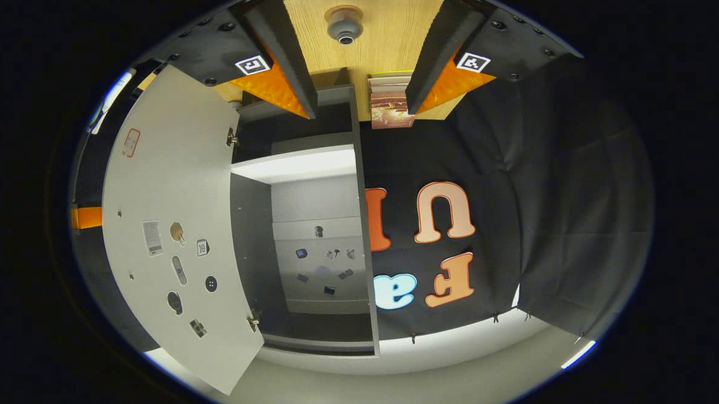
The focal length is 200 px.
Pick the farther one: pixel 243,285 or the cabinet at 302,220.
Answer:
the cabinet at 302,220
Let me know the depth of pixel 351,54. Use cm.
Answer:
40.2 cm
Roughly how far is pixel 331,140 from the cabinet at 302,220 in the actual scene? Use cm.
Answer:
35.3 cm
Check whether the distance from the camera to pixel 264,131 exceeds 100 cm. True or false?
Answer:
false
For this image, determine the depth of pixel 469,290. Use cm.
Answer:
83.0 cm
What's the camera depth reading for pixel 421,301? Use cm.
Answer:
86.1 cm
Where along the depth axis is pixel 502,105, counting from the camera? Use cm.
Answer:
66.5 cm
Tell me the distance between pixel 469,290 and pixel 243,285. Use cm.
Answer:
103.5 cm
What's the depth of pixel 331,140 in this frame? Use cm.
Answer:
69.1 cm
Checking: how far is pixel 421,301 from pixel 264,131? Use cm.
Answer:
112.1 cm
